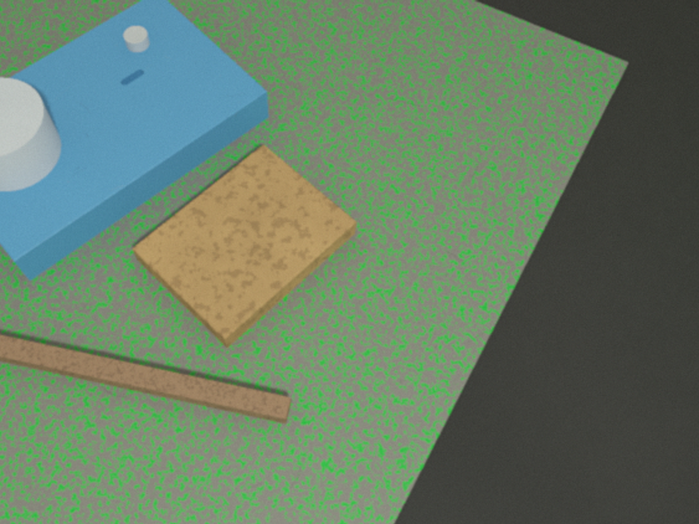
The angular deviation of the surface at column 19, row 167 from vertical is 0°.
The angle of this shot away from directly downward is 28°.
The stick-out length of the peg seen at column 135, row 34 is 0.007 m.
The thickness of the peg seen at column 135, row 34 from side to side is 0.014 m.
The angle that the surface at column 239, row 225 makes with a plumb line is 90°.
